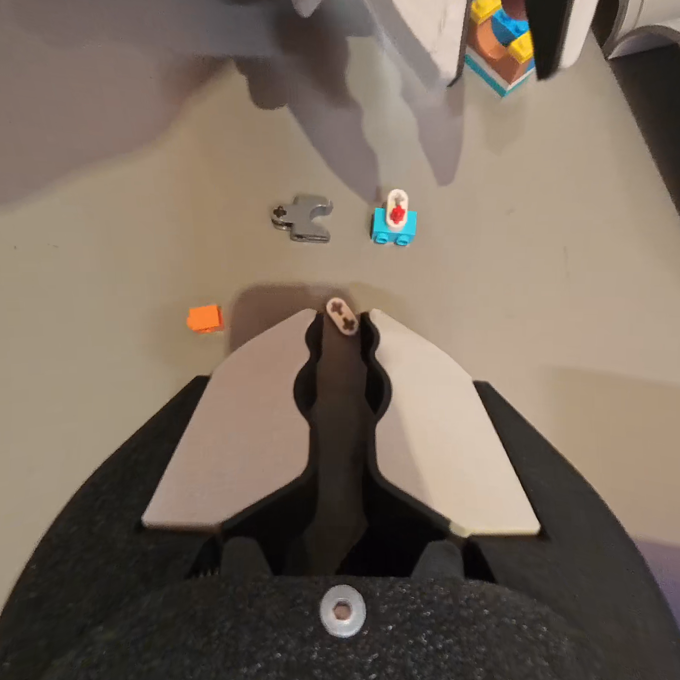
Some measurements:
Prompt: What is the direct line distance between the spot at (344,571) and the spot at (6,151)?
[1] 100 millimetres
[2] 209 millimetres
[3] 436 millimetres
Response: [2]

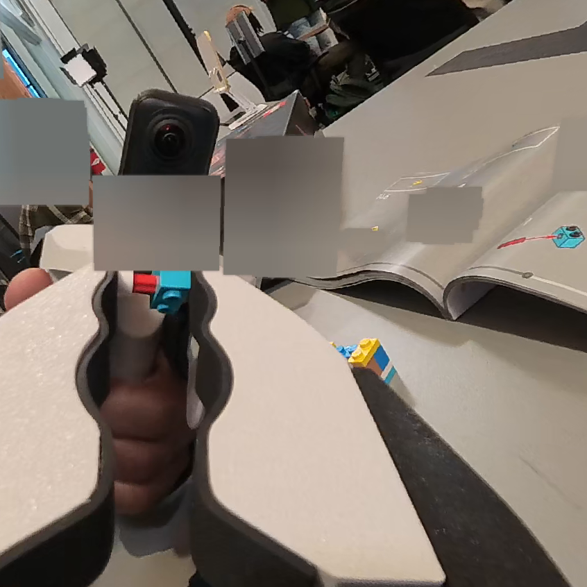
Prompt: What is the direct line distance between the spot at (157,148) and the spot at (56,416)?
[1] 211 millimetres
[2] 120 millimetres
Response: [1]

